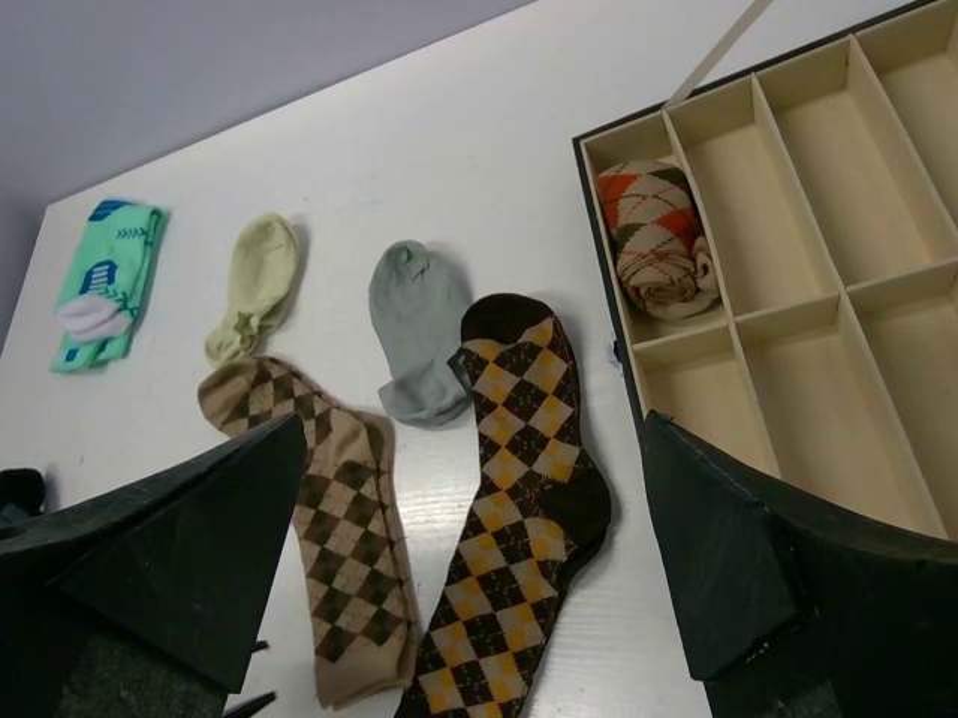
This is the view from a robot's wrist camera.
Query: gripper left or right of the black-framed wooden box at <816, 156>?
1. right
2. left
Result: 2
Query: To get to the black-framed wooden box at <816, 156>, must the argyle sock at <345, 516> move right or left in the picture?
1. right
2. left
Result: 1
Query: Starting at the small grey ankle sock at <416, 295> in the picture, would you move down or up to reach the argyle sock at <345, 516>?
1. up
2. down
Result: 2
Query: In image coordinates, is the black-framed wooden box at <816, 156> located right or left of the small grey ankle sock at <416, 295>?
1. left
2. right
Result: 2
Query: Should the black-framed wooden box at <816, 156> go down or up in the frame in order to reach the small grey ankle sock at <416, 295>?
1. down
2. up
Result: 1
